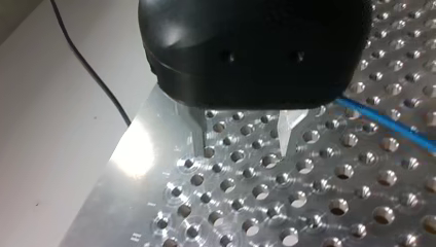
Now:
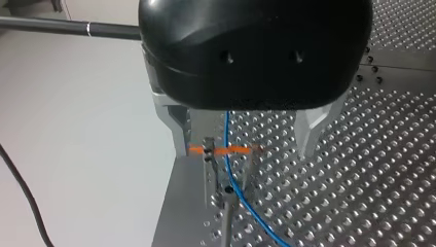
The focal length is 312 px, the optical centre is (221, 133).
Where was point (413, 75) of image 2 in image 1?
out of view
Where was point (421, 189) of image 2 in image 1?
out of view
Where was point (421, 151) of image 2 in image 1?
out of view
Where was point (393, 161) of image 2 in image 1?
out of view
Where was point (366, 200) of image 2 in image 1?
out of view
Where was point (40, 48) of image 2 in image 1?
out of view
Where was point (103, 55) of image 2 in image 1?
out of view
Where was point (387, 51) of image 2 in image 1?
out of view
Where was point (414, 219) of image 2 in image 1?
out of view
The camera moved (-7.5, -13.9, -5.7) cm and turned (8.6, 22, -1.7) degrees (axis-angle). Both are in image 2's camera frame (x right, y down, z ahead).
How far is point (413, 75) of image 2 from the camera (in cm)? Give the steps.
Match in image 1: out of view, so can't triangulate
Depth ~ 50.9 cm
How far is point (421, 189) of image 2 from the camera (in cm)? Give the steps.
Match in image 1: out of view, so can't triangulate
Depth ~ 35.7 cm
